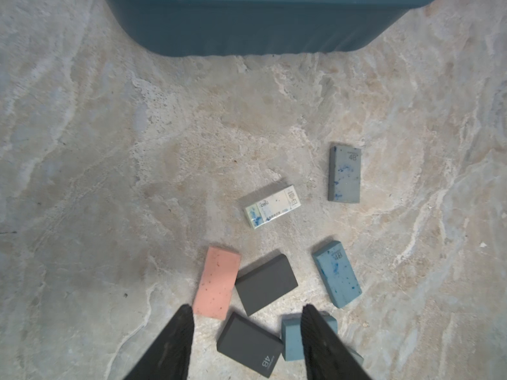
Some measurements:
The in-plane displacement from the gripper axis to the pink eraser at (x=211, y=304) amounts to 0.027m left and 0.049m down.
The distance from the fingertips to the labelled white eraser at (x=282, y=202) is 0.086m.
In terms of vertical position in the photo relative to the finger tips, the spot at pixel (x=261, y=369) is further down.
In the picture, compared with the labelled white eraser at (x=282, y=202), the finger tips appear lower.
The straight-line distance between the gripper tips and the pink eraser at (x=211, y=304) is 0.069m.
